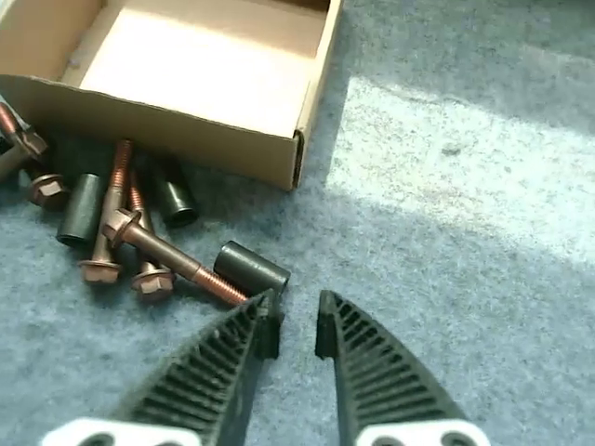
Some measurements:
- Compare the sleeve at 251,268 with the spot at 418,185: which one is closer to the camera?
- the sleeve at 251,268
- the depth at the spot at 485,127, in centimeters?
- approximately 26.3 centimeters
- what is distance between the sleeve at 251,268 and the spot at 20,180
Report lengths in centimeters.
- approximately 13.1 centimeters
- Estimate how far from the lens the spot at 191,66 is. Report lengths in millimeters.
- approximately 254 millimeters
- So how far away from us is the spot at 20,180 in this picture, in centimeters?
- approximately 21.7 centimeters
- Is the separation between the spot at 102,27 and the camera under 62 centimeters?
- yes
